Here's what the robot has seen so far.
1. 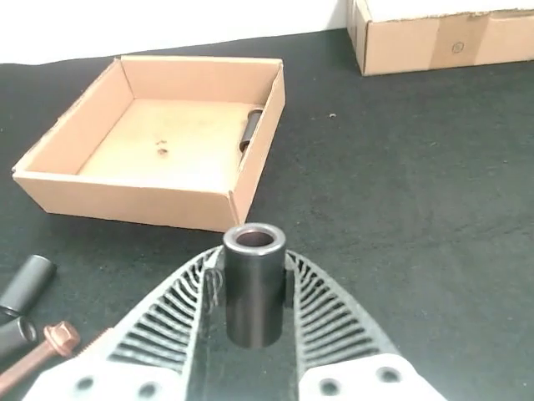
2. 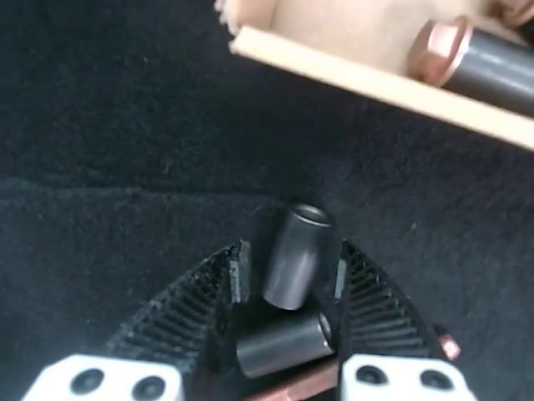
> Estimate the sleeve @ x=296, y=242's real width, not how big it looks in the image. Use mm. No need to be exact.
about 18 mm
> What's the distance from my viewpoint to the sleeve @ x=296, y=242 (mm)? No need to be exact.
about 132 mm
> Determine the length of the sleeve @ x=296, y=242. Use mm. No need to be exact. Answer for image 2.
about 38 mm
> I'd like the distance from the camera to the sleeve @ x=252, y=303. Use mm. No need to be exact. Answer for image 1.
about 118 mm
